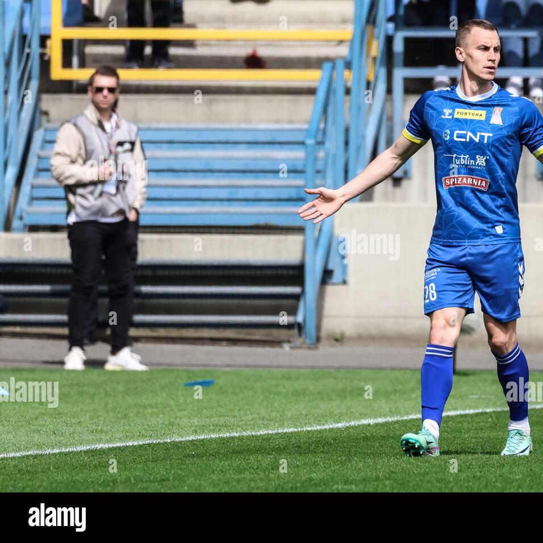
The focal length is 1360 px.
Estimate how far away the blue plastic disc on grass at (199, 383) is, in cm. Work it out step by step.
Opposite edges: (183, 384), (215, 382)
Real span ≈ 23.7 cm
Span in pixels = √((215 − 183)² + (384 − 382)²) = 32 px
Depth = focal length × real span / span in pixels = 1360 × 23.7 / 32 = 1007.2 cm
